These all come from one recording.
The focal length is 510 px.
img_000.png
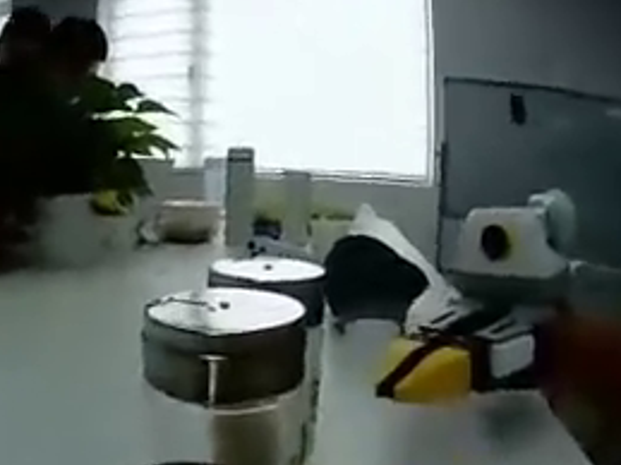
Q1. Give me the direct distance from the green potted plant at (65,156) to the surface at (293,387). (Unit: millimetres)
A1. I get 813 mm.

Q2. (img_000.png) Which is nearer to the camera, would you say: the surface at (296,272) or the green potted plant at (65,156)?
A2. the surface at (296,272)

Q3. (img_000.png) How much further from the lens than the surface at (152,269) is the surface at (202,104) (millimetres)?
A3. Around 1639 mm deeper.

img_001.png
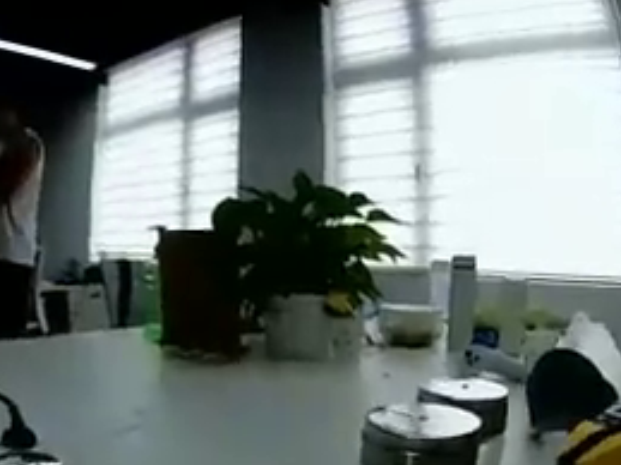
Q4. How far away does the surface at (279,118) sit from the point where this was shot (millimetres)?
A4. 3107 mm or so.

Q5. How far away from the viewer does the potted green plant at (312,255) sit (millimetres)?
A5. The depth is 996 mm.

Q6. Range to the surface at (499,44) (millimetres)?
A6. The surface at (499,44) sits about 2413 mm away.

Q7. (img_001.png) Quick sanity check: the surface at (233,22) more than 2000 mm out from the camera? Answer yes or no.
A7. yes

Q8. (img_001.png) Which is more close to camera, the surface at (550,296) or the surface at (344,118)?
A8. That's the surface at (550,296).

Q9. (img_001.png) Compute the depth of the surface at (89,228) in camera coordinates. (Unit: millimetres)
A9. Somewhere near 4170 mm.

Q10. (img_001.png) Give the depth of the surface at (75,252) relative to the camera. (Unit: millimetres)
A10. Roughly 4252 mm.

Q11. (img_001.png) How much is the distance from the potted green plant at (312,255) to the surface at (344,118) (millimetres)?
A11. approx 2066 mm

